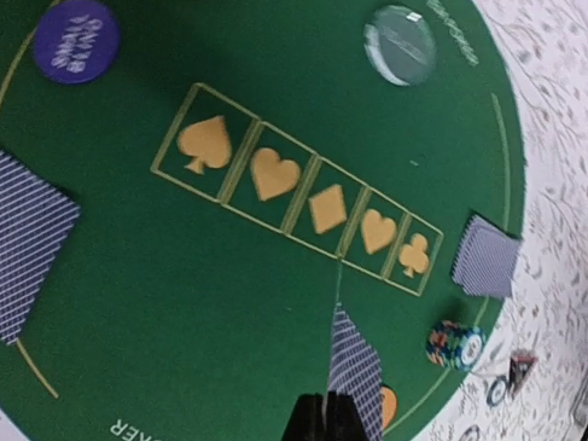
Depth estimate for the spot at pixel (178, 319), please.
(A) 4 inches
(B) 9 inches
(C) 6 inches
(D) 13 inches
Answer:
B
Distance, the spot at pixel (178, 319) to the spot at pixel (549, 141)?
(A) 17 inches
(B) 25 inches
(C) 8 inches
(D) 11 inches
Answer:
A
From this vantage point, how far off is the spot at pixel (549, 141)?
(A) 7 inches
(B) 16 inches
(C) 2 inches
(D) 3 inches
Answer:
B
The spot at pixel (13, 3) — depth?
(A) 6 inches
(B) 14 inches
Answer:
A
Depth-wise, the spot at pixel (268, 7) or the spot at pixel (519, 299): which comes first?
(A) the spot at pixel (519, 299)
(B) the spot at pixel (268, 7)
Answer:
B
